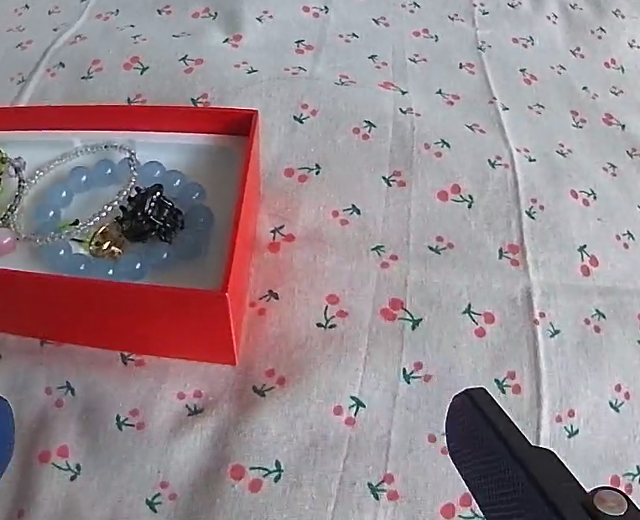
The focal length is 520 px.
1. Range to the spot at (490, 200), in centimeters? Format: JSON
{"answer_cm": 25.5}
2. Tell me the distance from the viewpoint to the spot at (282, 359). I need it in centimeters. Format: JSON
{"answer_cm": 20.4}
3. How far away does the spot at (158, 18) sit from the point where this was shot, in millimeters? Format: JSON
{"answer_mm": 328}
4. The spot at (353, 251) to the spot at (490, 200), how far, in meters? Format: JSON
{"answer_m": 0.080}
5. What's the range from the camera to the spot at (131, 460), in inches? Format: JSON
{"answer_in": 7.0}
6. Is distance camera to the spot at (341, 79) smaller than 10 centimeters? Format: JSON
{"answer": false}
